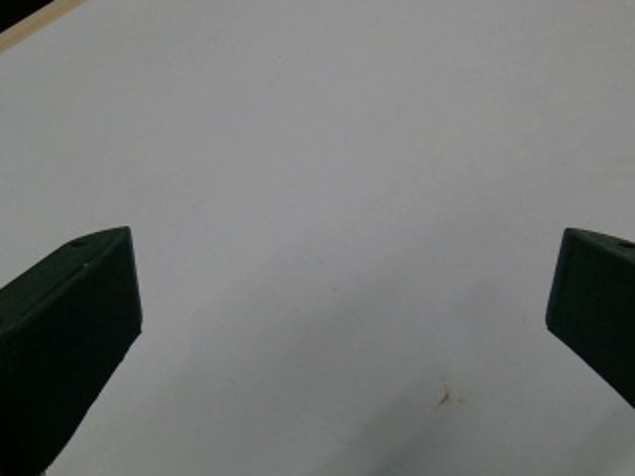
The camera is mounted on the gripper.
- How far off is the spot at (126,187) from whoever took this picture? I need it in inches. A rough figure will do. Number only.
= 9
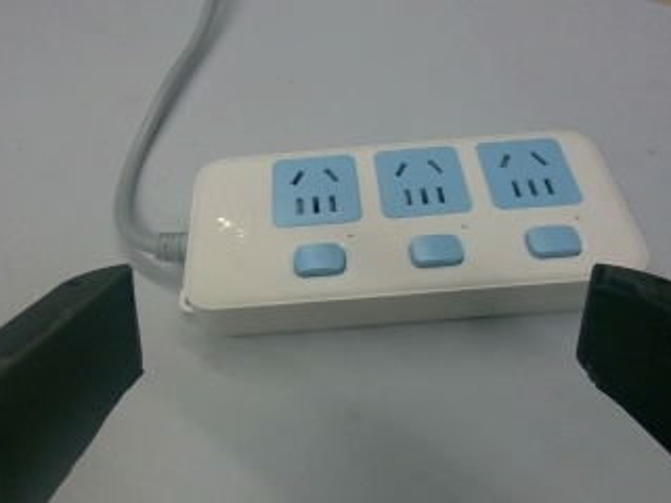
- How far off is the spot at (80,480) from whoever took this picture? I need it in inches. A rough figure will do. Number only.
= 6
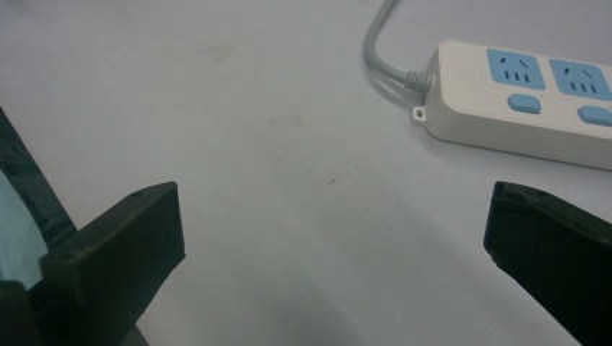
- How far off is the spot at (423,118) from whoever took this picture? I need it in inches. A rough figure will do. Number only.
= 8
